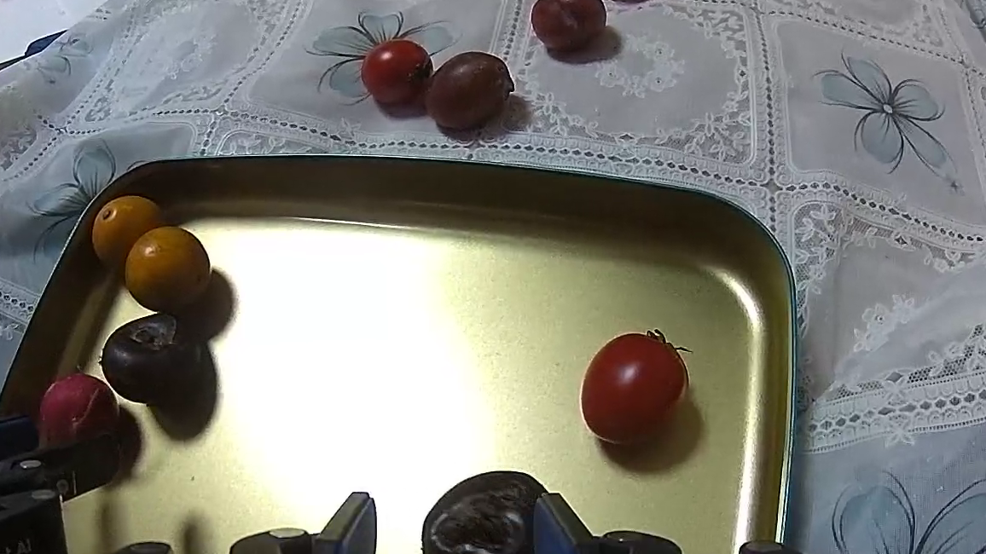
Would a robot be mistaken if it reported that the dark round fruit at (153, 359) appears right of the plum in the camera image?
Yes.
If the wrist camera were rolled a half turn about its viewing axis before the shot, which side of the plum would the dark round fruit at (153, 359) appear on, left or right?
Right.
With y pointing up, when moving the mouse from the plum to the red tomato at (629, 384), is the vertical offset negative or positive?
Negative.
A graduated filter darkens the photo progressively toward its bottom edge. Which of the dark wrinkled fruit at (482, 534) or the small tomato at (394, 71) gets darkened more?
The dark wrinkled fruit.
